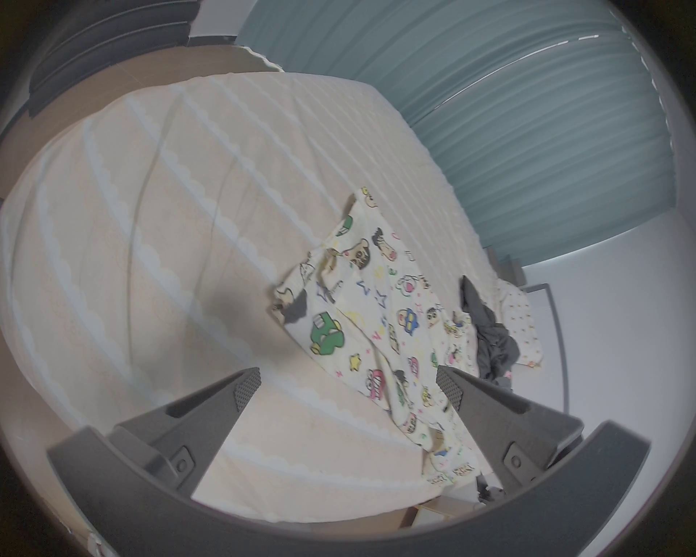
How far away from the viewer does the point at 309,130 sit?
Depth: 29.3 cm.
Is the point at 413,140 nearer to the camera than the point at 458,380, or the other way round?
I'd say the point at 458,380.
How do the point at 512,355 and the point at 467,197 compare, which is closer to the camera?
Should be the point at 512,355.
